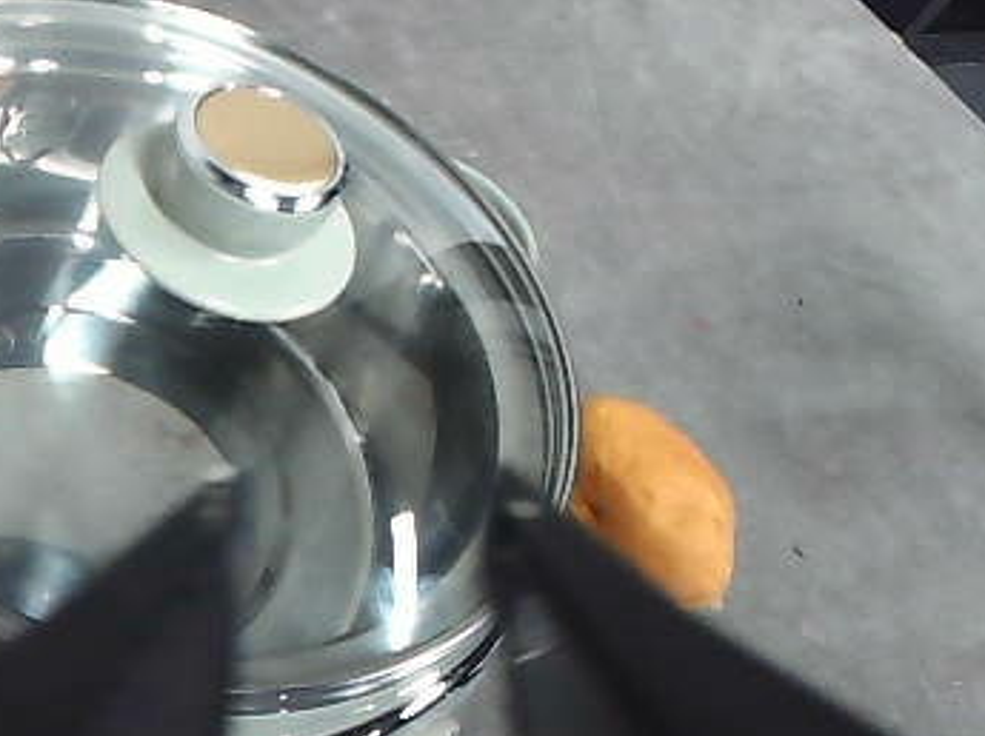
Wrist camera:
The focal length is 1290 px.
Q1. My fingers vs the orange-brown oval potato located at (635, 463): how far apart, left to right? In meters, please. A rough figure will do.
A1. 0.10 right

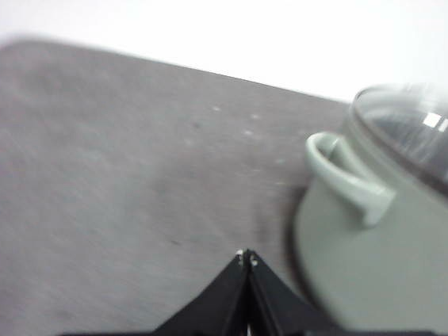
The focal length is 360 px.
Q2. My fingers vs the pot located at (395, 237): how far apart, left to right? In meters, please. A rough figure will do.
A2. 0.09 right

